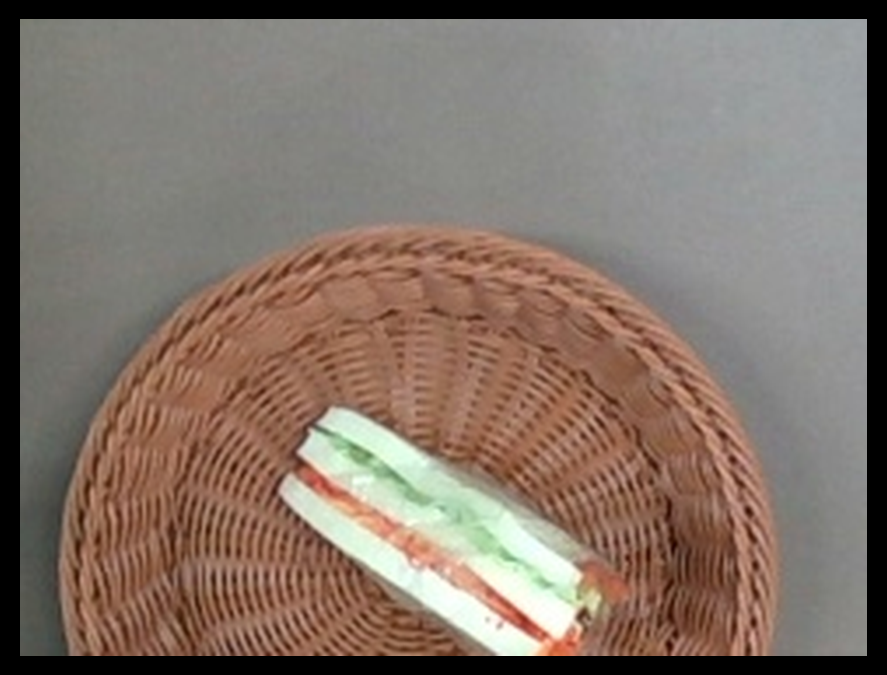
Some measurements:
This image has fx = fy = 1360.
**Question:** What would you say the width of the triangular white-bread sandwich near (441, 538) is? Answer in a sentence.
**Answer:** My estimate is 5.2 cm.

